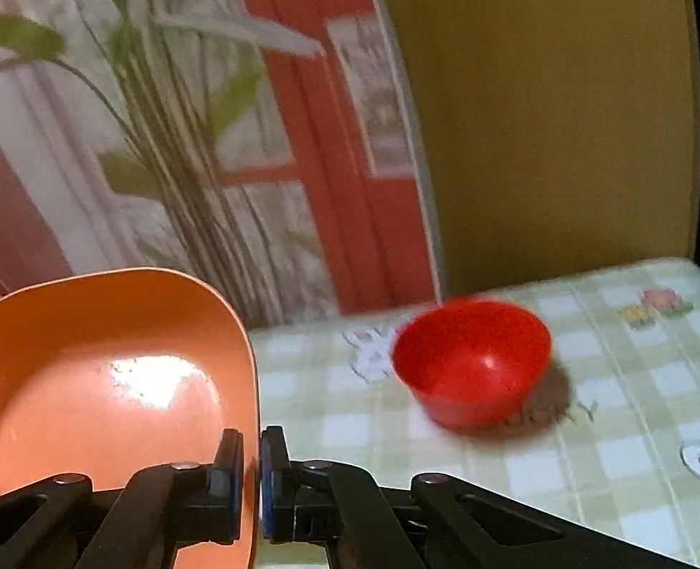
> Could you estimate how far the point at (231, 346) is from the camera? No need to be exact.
18 cm
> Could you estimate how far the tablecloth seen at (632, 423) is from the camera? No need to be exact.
34 cm
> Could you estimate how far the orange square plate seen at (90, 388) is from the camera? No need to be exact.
18 cm
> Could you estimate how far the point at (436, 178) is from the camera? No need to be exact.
49 cm
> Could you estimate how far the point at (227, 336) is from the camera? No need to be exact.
18 cm
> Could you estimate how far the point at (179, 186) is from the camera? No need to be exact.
49 cm
